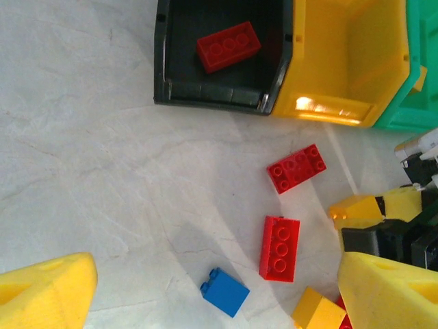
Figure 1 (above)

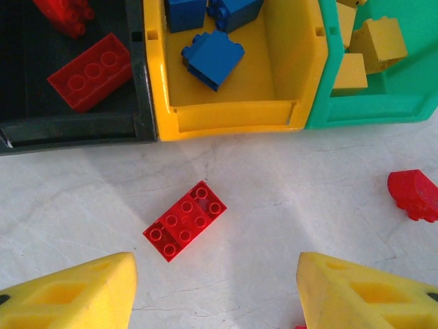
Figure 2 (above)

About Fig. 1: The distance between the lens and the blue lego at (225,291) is 27 centimeters.
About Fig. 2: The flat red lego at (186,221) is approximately 3 centimeters in width.
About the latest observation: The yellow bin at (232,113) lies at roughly 21 centimeters from the camera.
